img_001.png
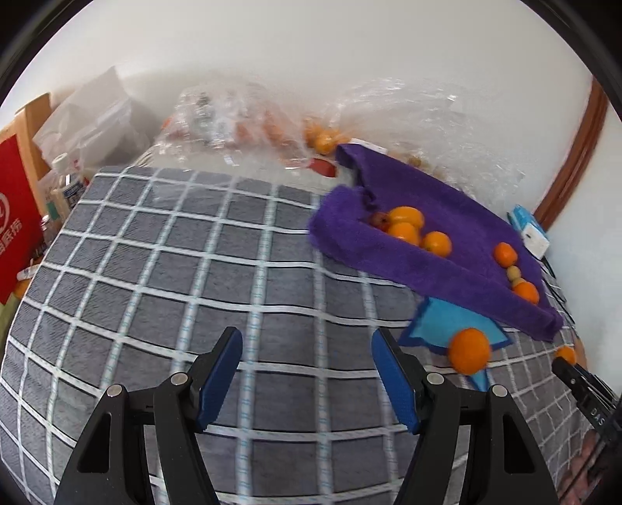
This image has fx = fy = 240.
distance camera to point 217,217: 0.192 m
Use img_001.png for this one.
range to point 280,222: 0.207 m
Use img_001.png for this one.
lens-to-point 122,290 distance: 0.129 m
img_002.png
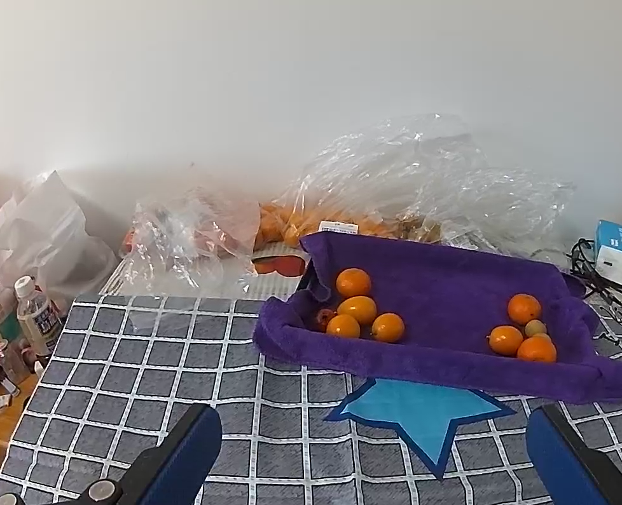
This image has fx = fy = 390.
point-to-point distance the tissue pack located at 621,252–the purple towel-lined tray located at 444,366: 0.406 m
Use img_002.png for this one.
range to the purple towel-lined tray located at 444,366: 0.332 m
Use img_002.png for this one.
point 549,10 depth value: 0.453 m
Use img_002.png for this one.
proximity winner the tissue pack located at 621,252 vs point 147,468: point 147,468
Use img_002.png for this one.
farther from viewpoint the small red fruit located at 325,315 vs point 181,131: point 181,131
